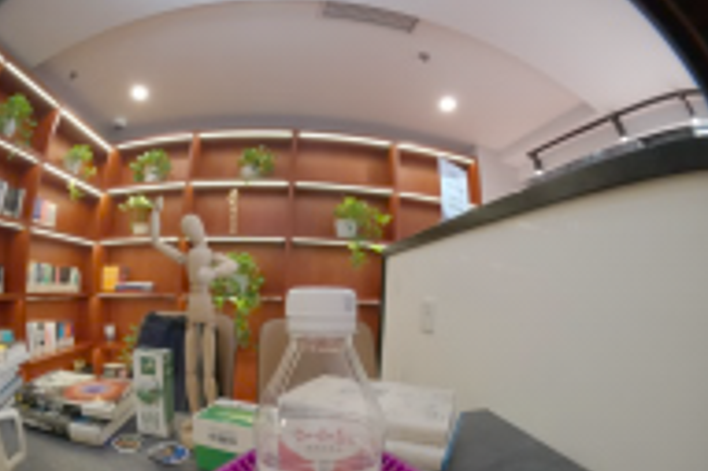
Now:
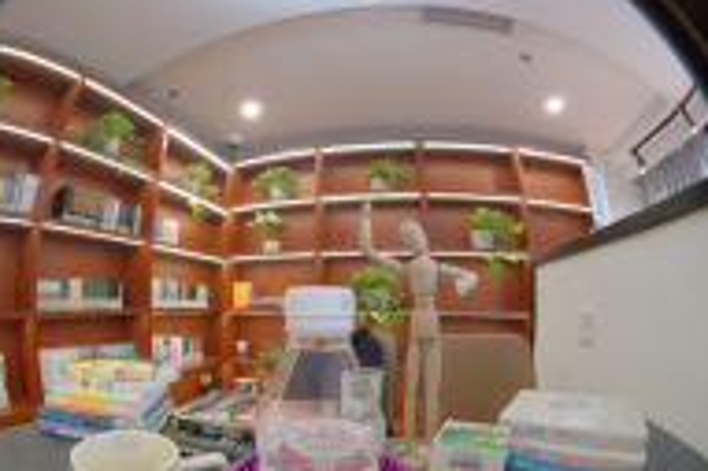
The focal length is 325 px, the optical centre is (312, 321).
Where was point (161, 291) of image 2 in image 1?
[36, 275]
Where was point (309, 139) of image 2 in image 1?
[189, 123]
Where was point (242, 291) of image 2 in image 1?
[111, 274]
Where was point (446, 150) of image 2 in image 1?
[323, 141]
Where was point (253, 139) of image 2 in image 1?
[138, 121]
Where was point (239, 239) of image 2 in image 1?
[111, 221]
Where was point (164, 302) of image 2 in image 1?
[39, 286]
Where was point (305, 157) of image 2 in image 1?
[182, 142]
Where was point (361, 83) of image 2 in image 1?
[247, 72]
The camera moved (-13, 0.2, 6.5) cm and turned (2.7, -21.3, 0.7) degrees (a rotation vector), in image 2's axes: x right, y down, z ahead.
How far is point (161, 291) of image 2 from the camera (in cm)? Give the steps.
In image 1: (36, 275)
Lens distortion: too large to triangulate
Estimated depth: about 199.6 cm
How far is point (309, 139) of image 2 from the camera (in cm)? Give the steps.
In image 1: (189, 123)
Lens distortion: too large to triangulate
Estimated depth: about 232.4 cm
